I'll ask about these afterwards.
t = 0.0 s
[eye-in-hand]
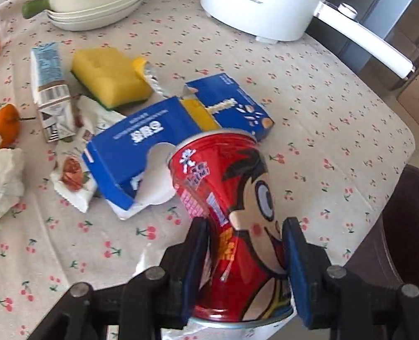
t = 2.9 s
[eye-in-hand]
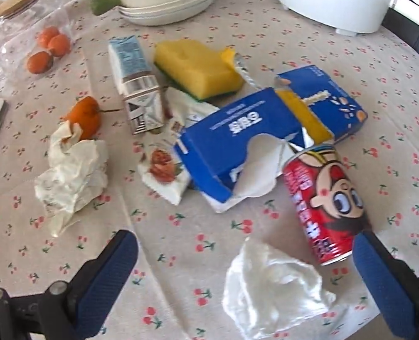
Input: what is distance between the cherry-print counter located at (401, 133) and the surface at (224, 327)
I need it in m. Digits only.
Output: 0.278
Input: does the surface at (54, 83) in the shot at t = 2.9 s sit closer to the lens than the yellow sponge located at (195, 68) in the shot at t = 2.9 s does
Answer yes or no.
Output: no
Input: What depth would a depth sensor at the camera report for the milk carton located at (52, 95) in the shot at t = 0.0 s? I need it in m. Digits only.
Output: 0.191
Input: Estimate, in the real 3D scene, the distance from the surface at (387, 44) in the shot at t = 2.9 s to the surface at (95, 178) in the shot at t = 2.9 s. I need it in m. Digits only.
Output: 0.498
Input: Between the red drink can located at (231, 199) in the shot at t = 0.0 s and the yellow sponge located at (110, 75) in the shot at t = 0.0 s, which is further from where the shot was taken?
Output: yellow sponge
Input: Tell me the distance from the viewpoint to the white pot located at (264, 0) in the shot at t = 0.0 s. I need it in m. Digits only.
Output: 0.326
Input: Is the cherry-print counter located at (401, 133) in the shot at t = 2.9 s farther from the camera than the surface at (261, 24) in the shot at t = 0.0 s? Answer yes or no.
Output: no
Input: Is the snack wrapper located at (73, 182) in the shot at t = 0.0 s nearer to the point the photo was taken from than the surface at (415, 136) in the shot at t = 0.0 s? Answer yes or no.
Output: yes
